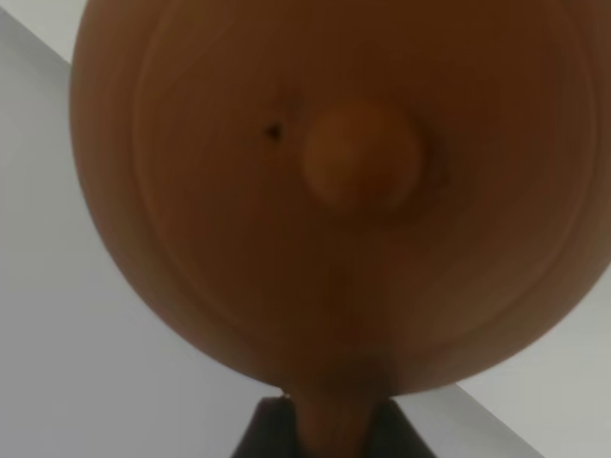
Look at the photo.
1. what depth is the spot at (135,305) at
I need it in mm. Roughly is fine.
383
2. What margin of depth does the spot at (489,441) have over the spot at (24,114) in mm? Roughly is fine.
124
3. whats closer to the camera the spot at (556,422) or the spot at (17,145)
spot at (17,145)
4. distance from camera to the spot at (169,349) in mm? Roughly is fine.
398
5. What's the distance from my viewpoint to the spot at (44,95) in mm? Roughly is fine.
333
